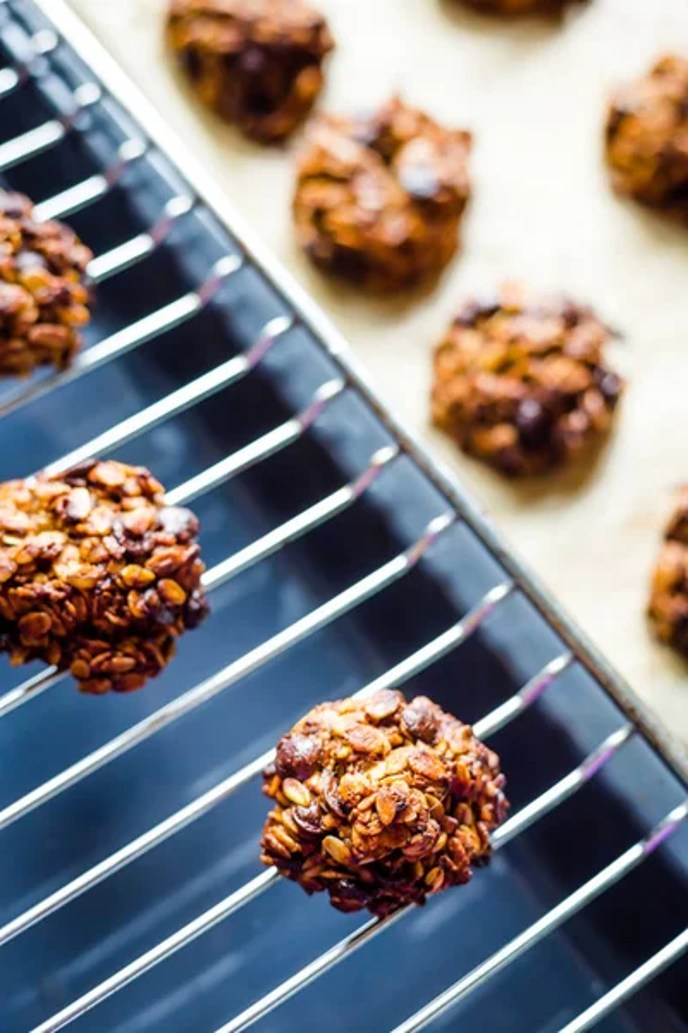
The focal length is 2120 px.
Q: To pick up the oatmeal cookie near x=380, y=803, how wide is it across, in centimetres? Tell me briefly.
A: The oatmeal cookie near x=380, y=803 measures 5.7 cm across.
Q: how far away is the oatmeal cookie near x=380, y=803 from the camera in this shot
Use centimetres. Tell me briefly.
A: From the viewpoint of this photo, the oatmeal cookie near x=380, y=803 is 49.8 cm away.
